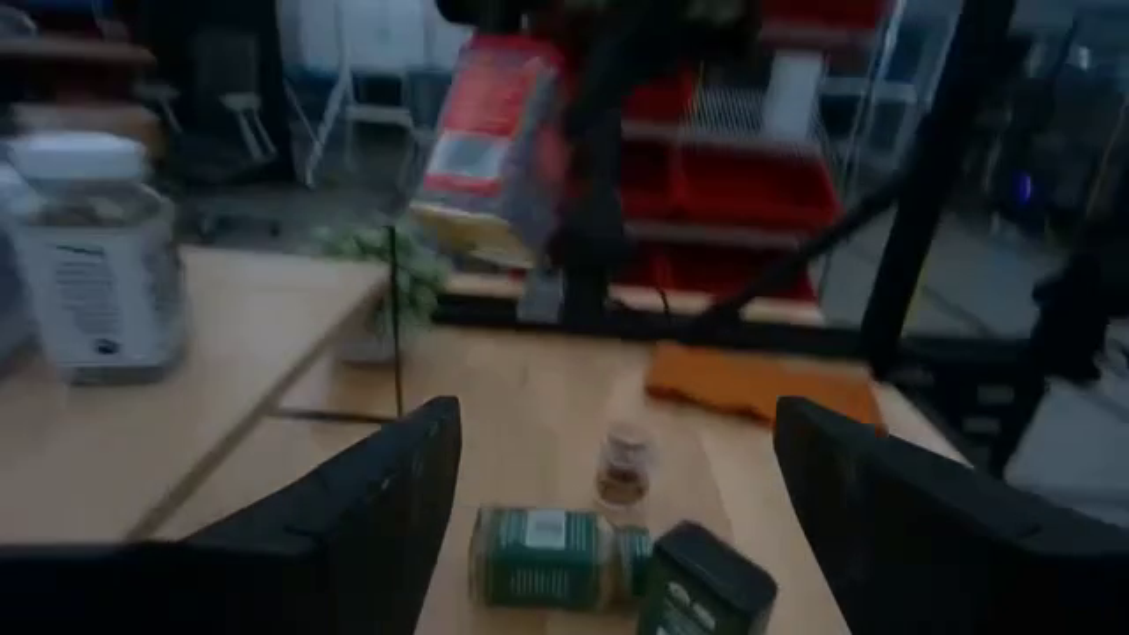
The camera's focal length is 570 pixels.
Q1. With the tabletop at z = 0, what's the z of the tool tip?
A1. The fingertips are 245 mm off the tabletop.

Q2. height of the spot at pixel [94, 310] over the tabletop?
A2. Measured up from the tabletop, the spot at pixel [94, 310] is at 198 mm.

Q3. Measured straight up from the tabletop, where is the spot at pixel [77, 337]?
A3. The spot at pixel [77, 337] is 186 mm above the tabletop.

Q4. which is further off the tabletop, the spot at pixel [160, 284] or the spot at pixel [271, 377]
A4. The one that's higher is the spot at pixel [160, 284].

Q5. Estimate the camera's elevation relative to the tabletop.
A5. The lens's height over the tabletop is 309 mm.

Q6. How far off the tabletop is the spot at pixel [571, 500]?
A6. Relative to the tabletop, the height of the spot at pixel [571, 500] is 0 mm.

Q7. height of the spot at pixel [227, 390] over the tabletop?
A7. Measured up from the tabletop, the spot at pixel [227, 390] is at 155 mm.

